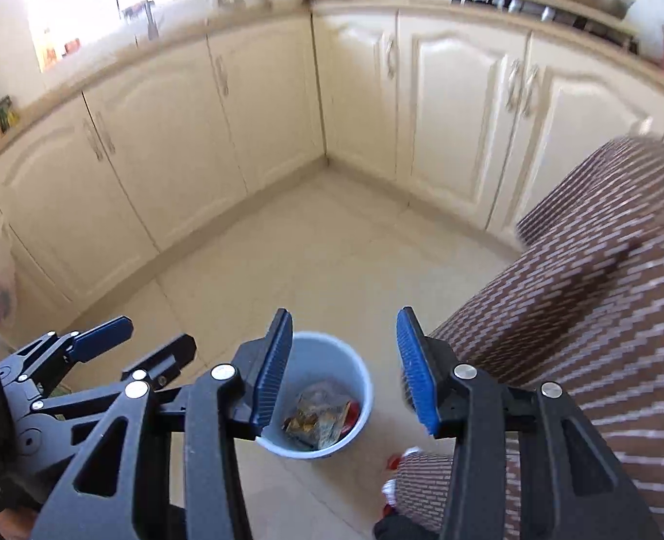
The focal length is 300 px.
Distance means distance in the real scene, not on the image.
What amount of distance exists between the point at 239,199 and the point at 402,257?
675mm

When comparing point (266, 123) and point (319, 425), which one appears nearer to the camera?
point (319, 425)

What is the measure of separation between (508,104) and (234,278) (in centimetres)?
101.8

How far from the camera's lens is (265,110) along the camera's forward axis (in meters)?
0.991

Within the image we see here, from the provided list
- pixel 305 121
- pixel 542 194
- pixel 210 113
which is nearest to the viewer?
pixel 542 194

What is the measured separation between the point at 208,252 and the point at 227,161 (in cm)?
36.2

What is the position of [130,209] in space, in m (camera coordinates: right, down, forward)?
(-0.679, -0.183, 0.827)

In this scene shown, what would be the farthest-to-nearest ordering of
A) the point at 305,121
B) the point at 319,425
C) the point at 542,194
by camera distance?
1. the point at 305,121
2. the point at 542,194
3. the point at 319,425

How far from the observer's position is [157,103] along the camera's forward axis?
697 mm

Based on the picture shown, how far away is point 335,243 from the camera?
1.084 metres

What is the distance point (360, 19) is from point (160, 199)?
915 millimetres

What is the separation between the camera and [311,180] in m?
1.361

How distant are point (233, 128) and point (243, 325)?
67.9 cm

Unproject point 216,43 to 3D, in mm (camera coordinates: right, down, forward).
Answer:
(-381, -704, 700)

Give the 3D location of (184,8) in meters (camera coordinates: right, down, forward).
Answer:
(-0.727, -1.198, 0.865)

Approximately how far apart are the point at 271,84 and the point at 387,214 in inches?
26.73

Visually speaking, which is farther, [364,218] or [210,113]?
[364,218]

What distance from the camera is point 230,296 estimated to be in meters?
0.967

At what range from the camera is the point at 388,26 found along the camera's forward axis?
68.1cm

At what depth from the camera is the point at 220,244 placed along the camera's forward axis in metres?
1.129

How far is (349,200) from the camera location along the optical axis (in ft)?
4.050

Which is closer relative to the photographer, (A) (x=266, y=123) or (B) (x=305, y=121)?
(A) (x=266, y=123)

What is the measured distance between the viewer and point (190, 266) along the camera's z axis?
106.8cm
